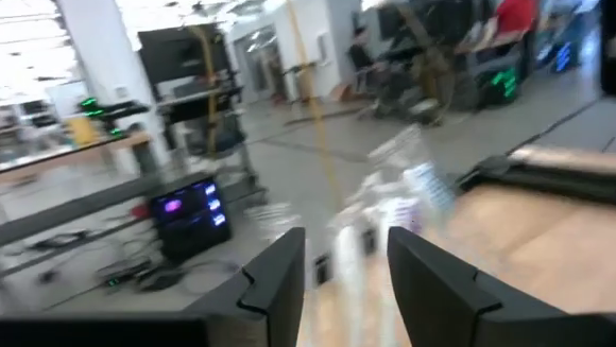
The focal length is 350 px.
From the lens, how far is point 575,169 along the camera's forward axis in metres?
0.472

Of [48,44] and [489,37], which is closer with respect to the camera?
[48,44]

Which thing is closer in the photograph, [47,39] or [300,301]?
[300,301]

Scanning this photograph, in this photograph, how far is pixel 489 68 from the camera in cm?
433.9

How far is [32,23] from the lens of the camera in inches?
126.11

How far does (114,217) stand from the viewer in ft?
8.524

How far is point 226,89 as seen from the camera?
2.698 metres

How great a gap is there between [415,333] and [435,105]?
15.408 ft

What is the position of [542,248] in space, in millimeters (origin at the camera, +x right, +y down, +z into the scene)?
(248, 80, 355)

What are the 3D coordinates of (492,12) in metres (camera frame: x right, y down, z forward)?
(2.550, -2.232, 4.708)

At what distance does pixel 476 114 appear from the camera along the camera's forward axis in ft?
14.146

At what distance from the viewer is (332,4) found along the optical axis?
5.743 m

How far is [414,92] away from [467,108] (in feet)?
2.355

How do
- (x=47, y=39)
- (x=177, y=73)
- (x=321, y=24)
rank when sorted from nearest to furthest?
(x=177, y=73) < (x=47, y=39) < (x=321, y=24)

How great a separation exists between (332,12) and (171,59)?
402.3 centimetres

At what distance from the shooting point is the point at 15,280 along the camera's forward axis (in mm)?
2505

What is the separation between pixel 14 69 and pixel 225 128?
2.081 metres

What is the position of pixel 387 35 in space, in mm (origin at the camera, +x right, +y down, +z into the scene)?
(1043, -1815, 4520)

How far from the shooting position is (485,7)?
183.71 inches

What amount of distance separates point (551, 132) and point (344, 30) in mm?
3742

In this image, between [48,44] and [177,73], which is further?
[48,44]

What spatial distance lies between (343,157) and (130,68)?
7.864 feet

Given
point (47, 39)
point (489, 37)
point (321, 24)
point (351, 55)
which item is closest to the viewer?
point (47, 39)
